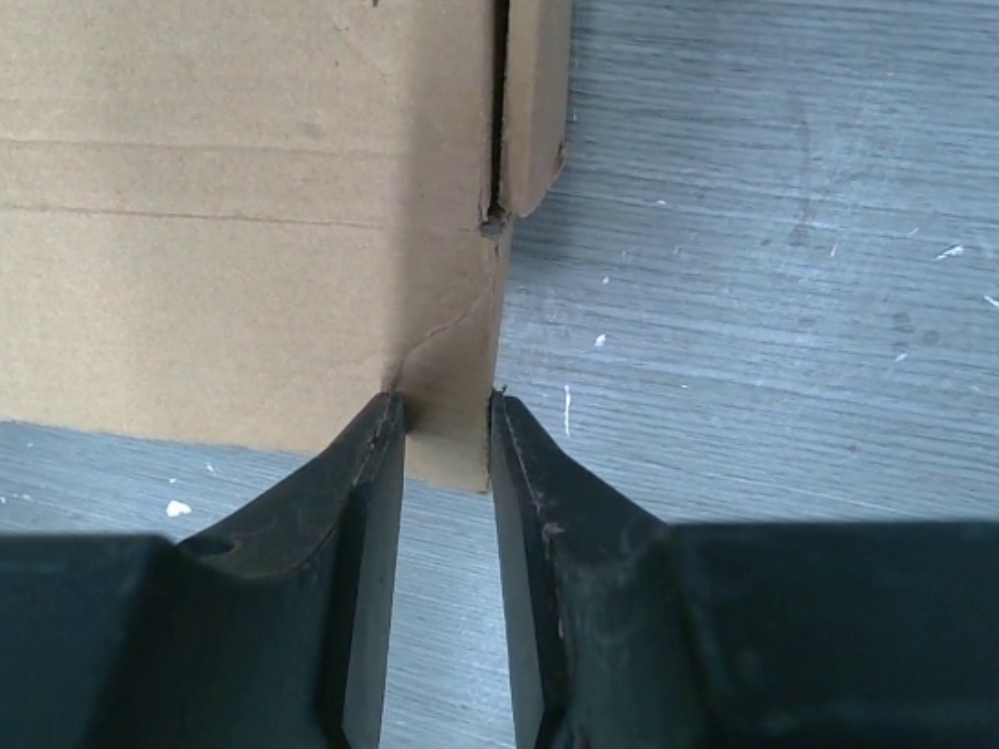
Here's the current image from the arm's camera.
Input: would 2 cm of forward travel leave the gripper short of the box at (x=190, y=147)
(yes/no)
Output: yes
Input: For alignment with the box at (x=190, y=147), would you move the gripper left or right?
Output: Left!
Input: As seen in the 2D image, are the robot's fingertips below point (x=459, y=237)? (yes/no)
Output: Yes
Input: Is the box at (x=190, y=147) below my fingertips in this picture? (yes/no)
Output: No
